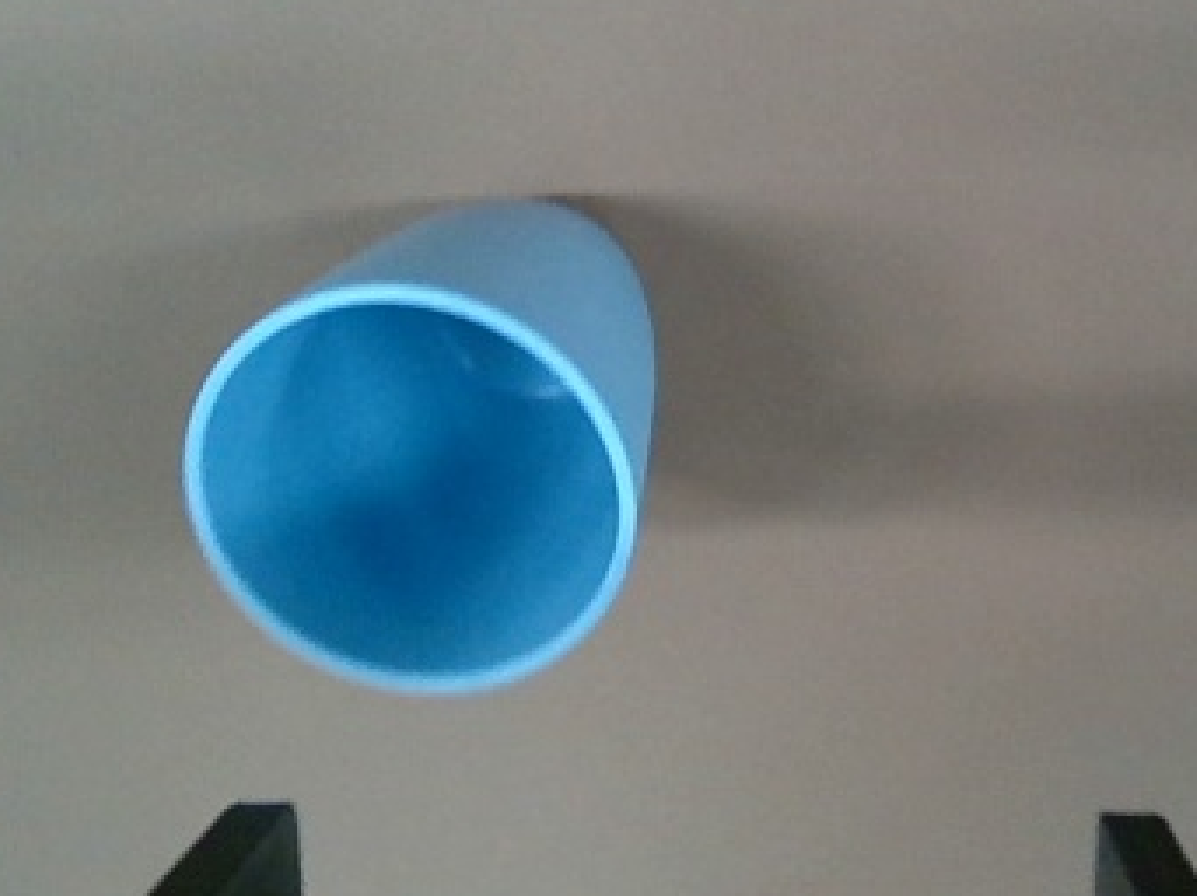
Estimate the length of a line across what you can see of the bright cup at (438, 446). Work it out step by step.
True span ≈ 7.8 cm
Edge pixels: (187, 446), (645, 446)
Span in the image = 645 - 187 = 458 px
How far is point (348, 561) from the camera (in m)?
0.27
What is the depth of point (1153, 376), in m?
0.33
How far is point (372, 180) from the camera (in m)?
0.32
